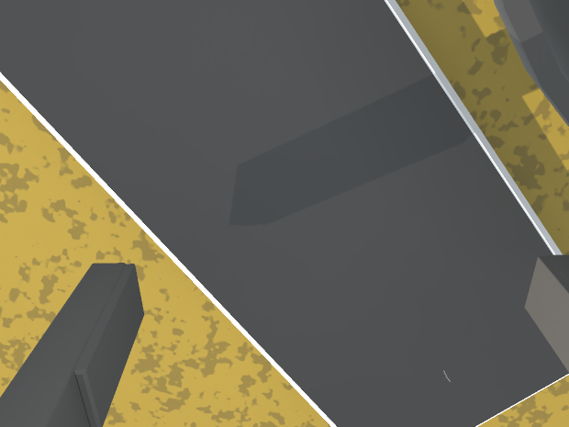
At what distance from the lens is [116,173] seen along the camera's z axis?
10.8 centimetres

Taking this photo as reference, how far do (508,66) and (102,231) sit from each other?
0.330 ft

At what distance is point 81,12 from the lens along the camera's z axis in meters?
0.097

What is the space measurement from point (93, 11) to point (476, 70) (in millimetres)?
80

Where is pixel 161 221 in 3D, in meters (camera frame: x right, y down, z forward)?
(-0.027, 0.002, 0.112)

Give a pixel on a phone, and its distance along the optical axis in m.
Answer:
(301, 187), 0.109 m

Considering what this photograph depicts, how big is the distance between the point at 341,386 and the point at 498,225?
0.055 m

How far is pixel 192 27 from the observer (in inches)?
3.86

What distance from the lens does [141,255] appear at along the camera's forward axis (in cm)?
12.4

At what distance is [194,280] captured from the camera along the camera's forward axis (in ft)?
0.387

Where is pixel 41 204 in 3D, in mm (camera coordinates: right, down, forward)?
(-58, -2, 120)

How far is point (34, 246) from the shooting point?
124 millimetres

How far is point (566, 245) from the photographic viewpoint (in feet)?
0.397

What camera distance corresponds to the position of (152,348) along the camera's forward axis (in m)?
0.133

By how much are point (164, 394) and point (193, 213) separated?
5.8cm
